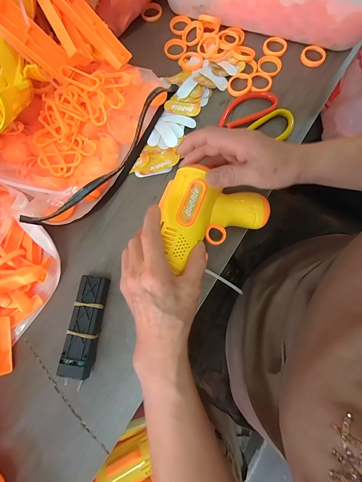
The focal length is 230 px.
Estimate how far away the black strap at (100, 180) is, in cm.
30.3
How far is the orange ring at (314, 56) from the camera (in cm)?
35.8
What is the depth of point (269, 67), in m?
0.35
